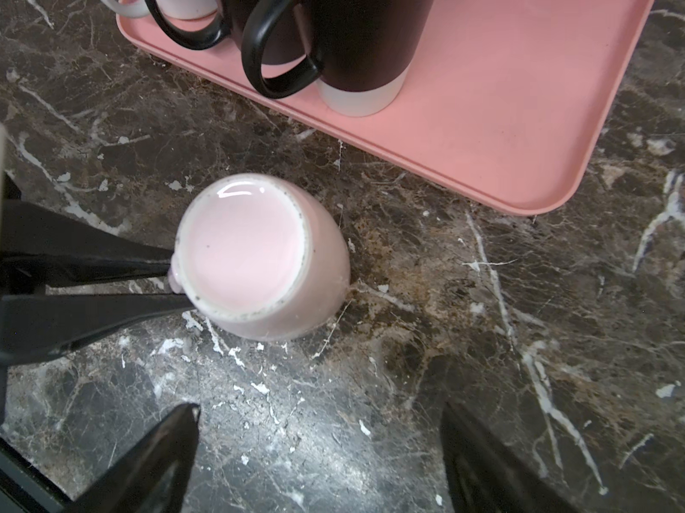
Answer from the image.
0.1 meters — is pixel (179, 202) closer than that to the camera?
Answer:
No.
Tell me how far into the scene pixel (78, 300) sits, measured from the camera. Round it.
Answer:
Approx. 11 centimeters.
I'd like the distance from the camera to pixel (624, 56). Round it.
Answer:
Approx. 21 centimeters.
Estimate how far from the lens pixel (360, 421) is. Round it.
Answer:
Approx. 19 centimeters.
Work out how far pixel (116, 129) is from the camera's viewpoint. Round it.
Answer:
Approx. 23 centimeters.
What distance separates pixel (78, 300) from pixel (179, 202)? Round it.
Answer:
Approx. 12 centimeters.
